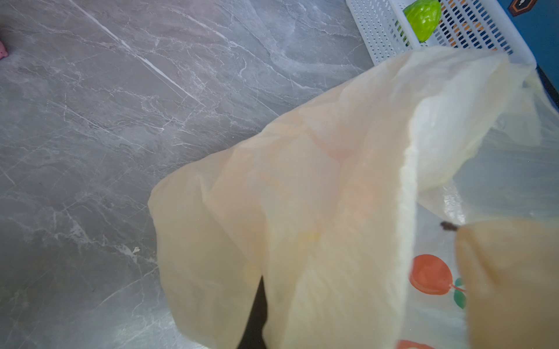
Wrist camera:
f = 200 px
Along the camera's viewing axis, pixel x=119, y=111 is 28.1 cm out.
Ranking pixel x=86, y=107 and pixel x=230, y=14 by depth, the farther comes out as pixel x=230, y=14.
Pixel x=392, y=18 has a depth from the camera of 33.0 cm.
